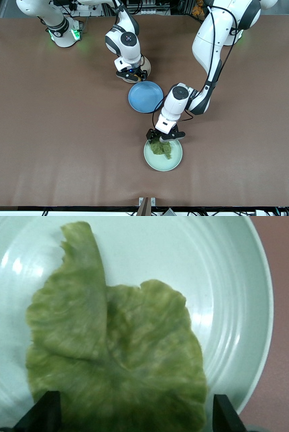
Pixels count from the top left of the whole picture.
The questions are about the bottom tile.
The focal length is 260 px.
Q1. Which gripper-frame move puts the fingers right at the mint plate near (232, 232) in centimetres? Reply in plain English.
A1. Approximately 7.0 centimetres to the right, 11.7 centimetres up and 4.3 centimetres forward.

